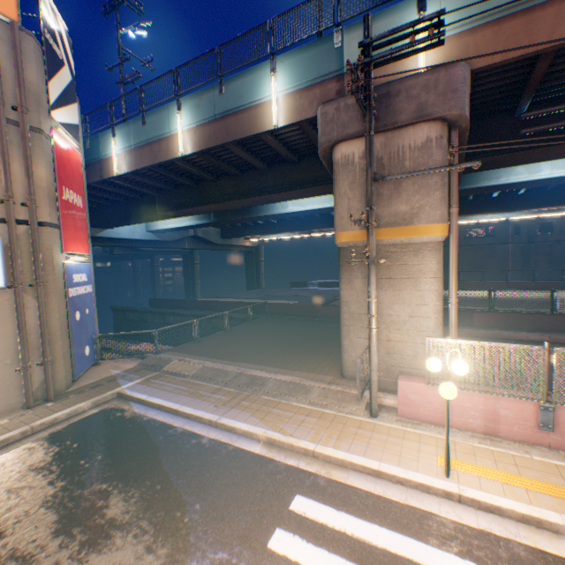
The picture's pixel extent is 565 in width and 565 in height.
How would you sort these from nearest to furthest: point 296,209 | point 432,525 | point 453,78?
point 432,525
point 453,78
point 296,209

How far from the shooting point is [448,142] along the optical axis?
8570 millimetres

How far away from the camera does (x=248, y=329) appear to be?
1728 centimetres

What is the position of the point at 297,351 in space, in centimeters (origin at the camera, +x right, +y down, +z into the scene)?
(69, 310, 1265)

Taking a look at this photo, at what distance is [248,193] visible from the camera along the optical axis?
1574 centimetres

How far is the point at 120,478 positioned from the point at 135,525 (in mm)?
1429

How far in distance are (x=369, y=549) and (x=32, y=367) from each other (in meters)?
10.2

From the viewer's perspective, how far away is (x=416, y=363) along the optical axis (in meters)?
8.50

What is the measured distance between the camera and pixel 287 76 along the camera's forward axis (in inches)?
411

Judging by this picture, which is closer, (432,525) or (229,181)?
(432,525)

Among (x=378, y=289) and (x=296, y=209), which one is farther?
(x=296, y=209)

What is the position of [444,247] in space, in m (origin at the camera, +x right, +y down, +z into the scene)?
(25.25, -5.44, 44.03)

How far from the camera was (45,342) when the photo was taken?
355 inches

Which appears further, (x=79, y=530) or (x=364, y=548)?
(x=79, y=530)

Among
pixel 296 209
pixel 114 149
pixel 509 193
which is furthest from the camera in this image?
pixel 509 193

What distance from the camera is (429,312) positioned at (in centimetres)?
824

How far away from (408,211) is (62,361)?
12.3 metres

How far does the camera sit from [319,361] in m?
11.3

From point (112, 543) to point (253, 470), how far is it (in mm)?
2594

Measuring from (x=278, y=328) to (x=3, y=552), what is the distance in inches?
531

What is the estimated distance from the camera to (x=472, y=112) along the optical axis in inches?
409

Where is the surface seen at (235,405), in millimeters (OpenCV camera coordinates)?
(-1402, 3654, 8383)

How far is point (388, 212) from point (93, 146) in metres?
17.3
